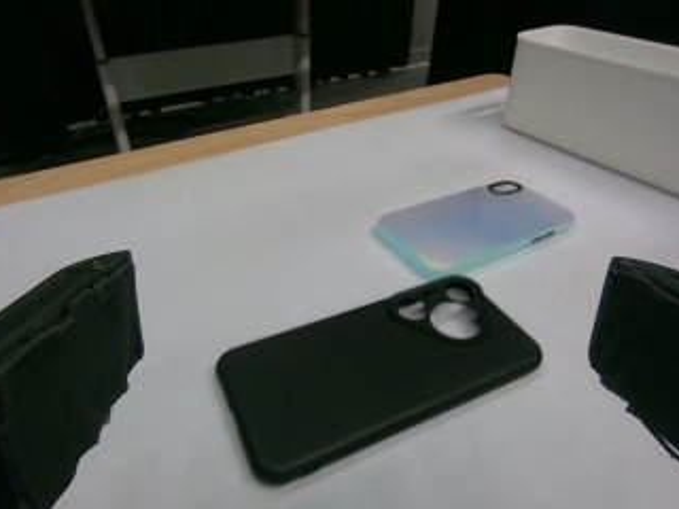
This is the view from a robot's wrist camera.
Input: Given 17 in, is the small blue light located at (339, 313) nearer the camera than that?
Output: Not visible.
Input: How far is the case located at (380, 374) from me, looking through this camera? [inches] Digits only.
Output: 9.2
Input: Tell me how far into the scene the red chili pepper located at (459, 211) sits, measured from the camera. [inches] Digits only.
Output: Not visible.
